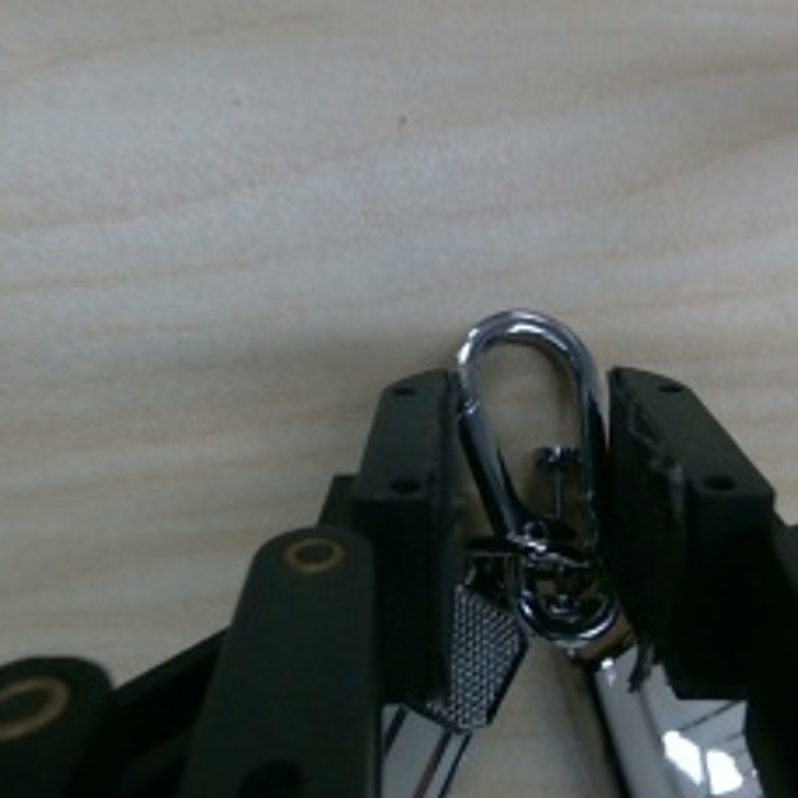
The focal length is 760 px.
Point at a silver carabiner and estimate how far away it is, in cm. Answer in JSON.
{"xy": [561, 596], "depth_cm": 9.6}
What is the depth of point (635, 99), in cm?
11.5
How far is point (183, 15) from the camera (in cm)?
10.6
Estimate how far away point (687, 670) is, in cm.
7.5
